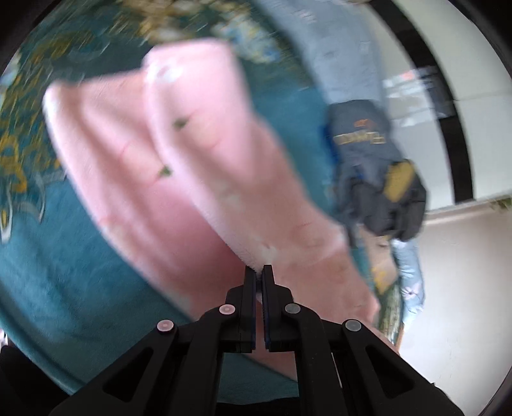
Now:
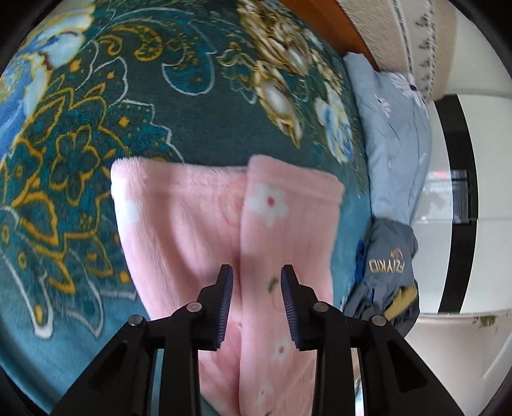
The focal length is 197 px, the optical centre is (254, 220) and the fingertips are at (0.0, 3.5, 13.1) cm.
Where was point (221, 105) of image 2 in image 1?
[116, 54]
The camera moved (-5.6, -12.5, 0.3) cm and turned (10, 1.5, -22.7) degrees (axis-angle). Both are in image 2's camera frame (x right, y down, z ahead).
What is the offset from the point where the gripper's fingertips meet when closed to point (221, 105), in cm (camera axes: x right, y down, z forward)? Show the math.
In image 1: (116, 54)
Lens distortion: too large to triangulate
Depth by eye ≈ 15.8 cm
Right of the camera ≈ -3.0 cm
Down from the camera ≈ -10.6 cm
From the fingertips = (right, down, depth) − fingertips = (-3.0, -10.6, 15.8) − (0.0, 3.5, 13.1) = (-3.0, -14.1, 2.7) cm
Would closing now pinch that exact spot? no
